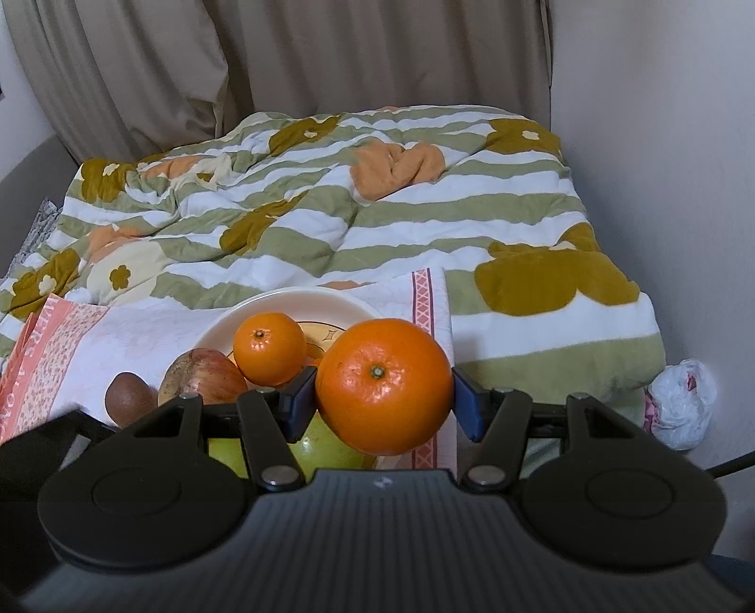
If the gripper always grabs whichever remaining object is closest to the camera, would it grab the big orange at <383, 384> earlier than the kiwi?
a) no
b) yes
b)
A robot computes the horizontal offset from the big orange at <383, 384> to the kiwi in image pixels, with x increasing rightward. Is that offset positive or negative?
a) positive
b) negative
b)
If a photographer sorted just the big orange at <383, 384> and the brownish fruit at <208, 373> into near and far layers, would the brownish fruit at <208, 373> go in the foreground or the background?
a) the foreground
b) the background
b)
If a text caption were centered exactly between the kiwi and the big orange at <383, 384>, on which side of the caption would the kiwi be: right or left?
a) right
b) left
b)
